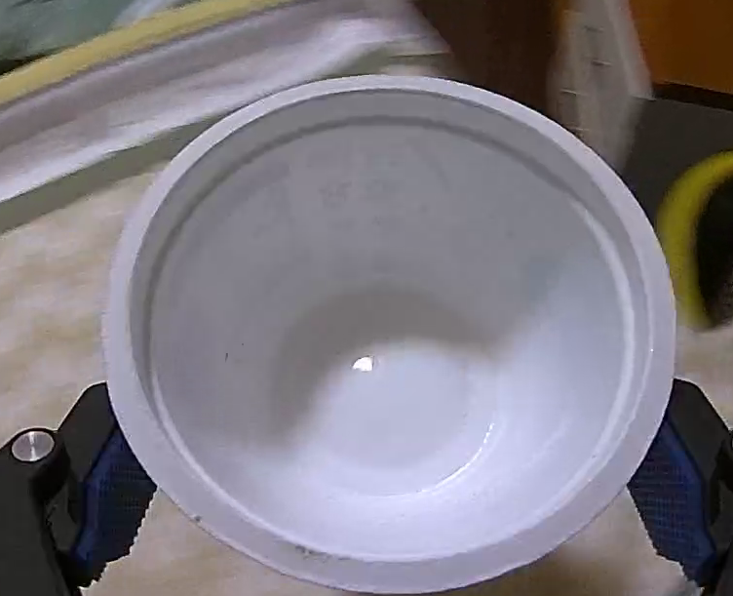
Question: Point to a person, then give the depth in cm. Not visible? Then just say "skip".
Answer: skip

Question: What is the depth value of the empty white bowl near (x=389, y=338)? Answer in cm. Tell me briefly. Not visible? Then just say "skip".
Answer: I'd estimate 12.2 centimeters.

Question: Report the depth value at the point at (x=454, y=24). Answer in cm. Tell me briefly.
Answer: Roughly 163.0 centimeters from the viewpoint.

